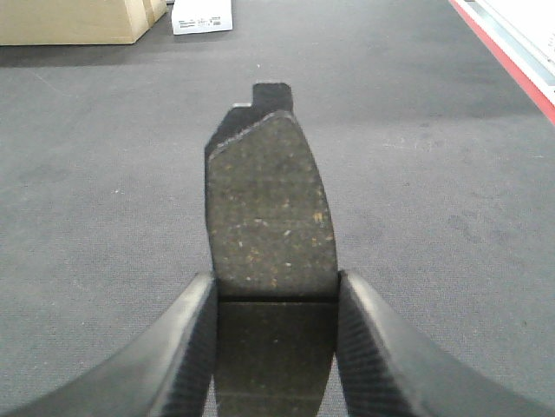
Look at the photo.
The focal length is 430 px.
Compute the depth of the spot at pixel (381, 103) in camera coordinates. Use cm.
Answer: 70.8
Compute the depth of the spot at pixel (496, 58) in camera coordinates. Use cm.
Answer: 80.7
Compute the depth of the spot at pixel (523, 353) in camera coordinates. Use cm.
Answer: 36.3
Compute the depth of the spot at pixel (243, 91) in camera coordinates. Use cm.
Answer: 77.0
Compute the depth of the spot at pixel (541, 175) in camera coordinates. Use cm.
Answer: 53.9
